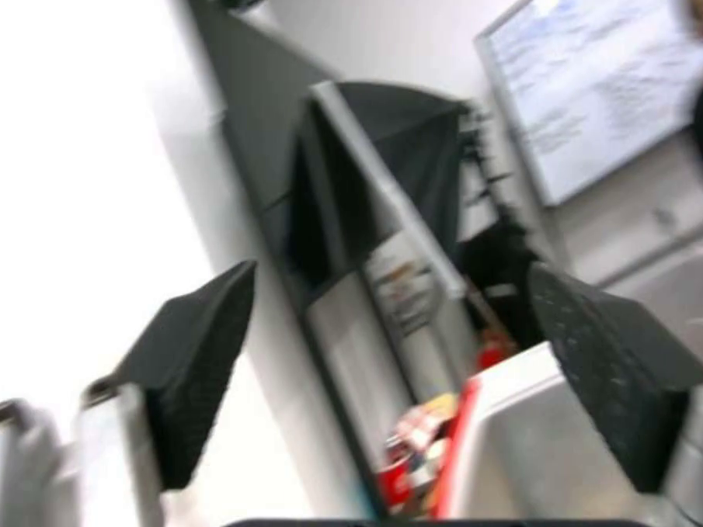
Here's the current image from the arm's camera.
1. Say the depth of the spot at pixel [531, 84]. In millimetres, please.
2032 millimetres
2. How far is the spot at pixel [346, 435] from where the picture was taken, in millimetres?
1051 millimetres
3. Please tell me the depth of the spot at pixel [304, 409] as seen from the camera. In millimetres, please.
999 millimetres
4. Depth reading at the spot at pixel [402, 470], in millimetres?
1191 millimetres
